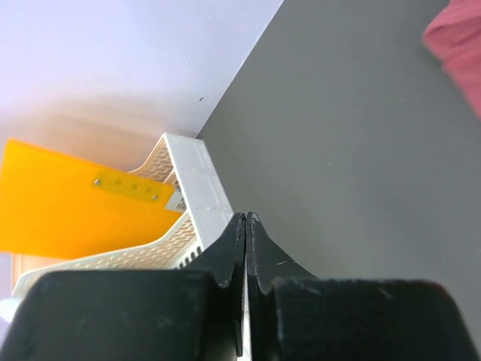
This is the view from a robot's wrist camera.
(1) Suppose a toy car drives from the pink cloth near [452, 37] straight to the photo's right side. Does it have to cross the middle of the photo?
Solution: no
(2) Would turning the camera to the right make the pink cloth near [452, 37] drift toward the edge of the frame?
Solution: no
